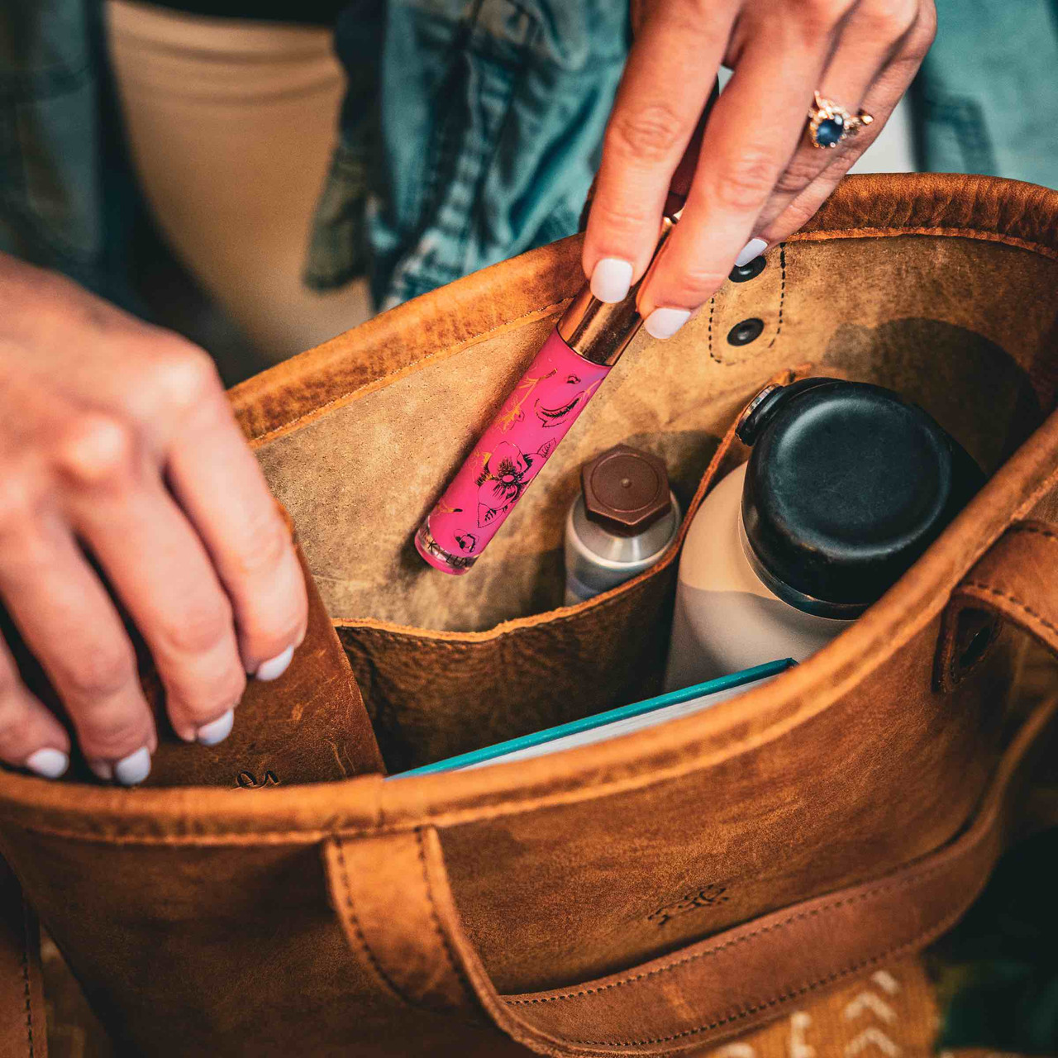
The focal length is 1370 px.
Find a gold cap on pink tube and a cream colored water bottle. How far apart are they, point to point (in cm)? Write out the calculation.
Gold cap on pink tube: at (607, 317), depth ≈ 39.8 cm
Cream colored water bottle: at (812, 525), depth ≈ 37.4 cm
Offset across the image ≈ 8.1 cm
Depth offset = 39.8 − 37.4 = 2.4 cm
Distance = √(offset across the image² + depth offset²) = √(8.1² + 2.4²) = 8.4 cm
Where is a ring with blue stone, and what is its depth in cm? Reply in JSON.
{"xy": [833, 123], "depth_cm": 38.7}
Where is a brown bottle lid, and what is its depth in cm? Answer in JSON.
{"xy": [626, 490], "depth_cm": 43.5}
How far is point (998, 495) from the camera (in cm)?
35.7
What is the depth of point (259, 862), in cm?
34.6
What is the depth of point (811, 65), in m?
0.376
